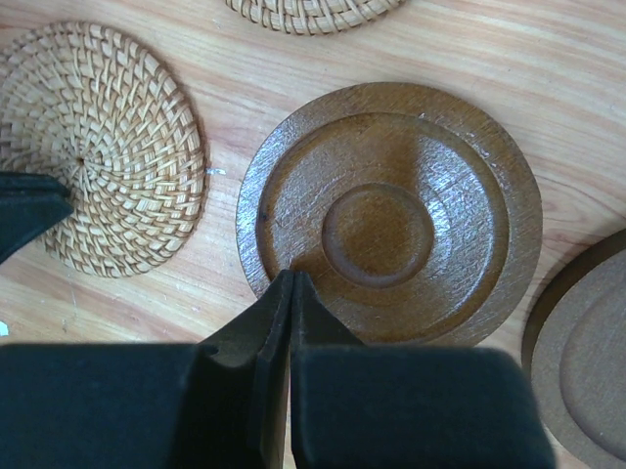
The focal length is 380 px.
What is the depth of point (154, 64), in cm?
14.2
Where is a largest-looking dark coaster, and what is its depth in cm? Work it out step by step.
Location: (389, 191)
Endpoints: (257, 153), (533, 271)
Size in pixels = sqrt((533 - 257)^2 + (271 - 153)^2) = 300 px
Real size: about 10.7 cm
Distance = focal length * real size / size in pixels = 380 * 10.7 / 300 = 13.6 cm
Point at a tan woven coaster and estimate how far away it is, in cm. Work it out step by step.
Location: (99, 117)
Endpoints: (102, 26), (102, 276)
Size in pixels = 276 - 26 = 250 px
Real size: about 10.8 cm
Distance = focal length * real size / size in pixels = 380 * 10.8 / 250 = 16.4 cm
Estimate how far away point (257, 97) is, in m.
0.143
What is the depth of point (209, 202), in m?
0.159
